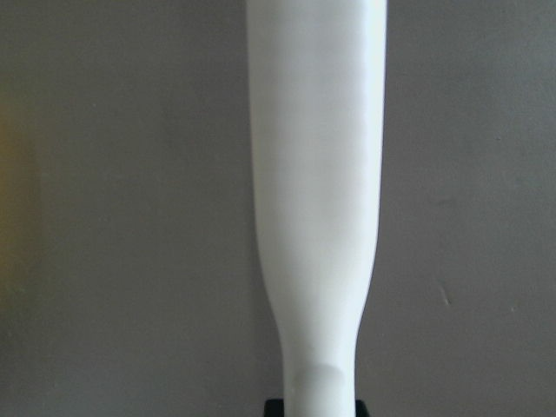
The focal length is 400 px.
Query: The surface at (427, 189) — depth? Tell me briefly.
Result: Roughly 10.7 in.
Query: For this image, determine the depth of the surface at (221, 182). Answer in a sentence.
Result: The depth is 11.4 in.
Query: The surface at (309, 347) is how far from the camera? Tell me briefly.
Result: Somewhere near 4.4 in.
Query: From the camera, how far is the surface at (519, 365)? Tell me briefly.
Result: About 11.2 in.
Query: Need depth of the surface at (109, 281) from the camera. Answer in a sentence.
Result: I'd say 12.4 in.
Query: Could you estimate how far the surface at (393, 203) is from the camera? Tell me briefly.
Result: 10.9 in, roughly.
